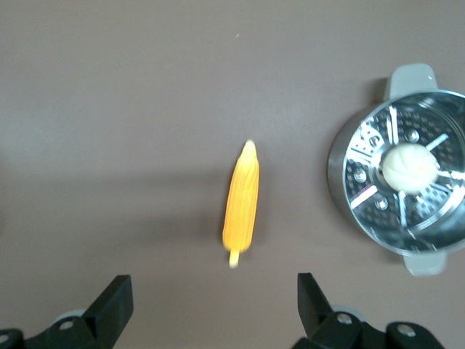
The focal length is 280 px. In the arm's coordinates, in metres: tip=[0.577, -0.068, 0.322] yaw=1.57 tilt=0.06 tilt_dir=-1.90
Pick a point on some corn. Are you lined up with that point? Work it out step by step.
Corn: at (241, 206)
Going straight down, the gripper lands at: (235, 195)
Gap right in the image: about 0.009 m
Gap up in the image: about -0.017 m
Image right, in the arm's axes = (cos(yaw), sin(yaw)) = (cos(1.57), sin(1.57)) = (0.001, 1.000)
Image up, in the arm's axes = (-sin(yaw), cos(yaw)) = (-1.000, 0.001)
Move = gap right * image right + gap up * image up = 0.009 * (0.001, 1.000) + (-0.017) * (-1.000, 0.001) = (0.017, 0.009) m
New position = tip + move = (0.577, -0.068) + (0.017, 0.009) = (0.594, -0.059) m
Length of the move = sqrt(0.017^2 + 0.009^2) = 0.019 m
Lined up (within 0.02 m)? 0.019 < 0.02, so yes
